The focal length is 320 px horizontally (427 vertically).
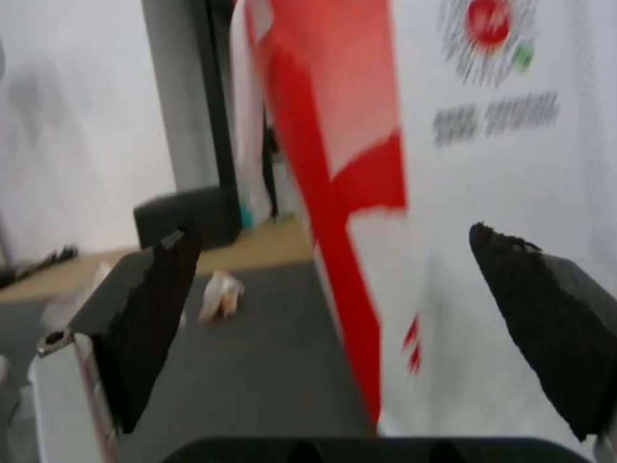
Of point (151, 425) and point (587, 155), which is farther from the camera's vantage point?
point (151, 425)

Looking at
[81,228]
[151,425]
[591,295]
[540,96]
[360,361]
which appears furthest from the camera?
[81,228]

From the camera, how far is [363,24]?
0.508ft

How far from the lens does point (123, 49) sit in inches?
30.29

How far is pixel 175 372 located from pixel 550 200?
0.344m

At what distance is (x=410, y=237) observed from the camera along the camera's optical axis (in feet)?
0.519

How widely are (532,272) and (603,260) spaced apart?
10.3 cm

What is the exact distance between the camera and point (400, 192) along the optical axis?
0.515 feet

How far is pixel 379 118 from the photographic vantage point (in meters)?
0.157

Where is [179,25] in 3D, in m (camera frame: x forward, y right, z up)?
(0.886, -0.361, 0.433)

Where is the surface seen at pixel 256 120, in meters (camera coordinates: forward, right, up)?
(0.225, -0.036, 0.059)

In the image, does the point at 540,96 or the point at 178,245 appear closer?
the point at 178,245

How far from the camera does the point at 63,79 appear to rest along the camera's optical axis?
2.637 ft

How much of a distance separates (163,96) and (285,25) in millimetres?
718

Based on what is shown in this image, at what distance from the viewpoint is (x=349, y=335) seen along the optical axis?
0.711ft

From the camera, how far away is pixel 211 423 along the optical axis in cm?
27.1

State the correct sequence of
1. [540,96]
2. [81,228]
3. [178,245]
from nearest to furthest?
[178,245]
[540,96]
[81,228]

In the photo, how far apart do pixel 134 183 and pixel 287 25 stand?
2.569 ft

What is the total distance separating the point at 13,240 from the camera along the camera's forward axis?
3.015 feet

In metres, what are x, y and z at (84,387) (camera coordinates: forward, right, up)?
(0.061, -0.043, -0.023)

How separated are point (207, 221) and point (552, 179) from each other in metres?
0.625

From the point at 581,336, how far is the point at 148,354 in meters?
0.107

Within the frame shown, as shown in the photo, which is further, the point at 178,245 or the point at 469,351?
the point at 469,351
